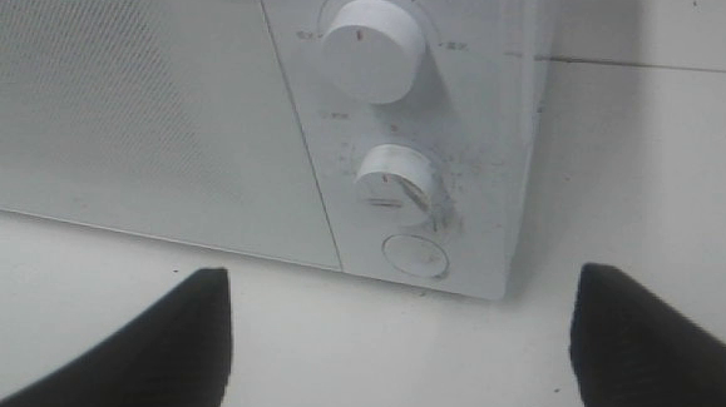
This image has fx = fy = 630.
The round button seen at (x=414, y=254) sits 8.3 in from the gripper's fingertips.
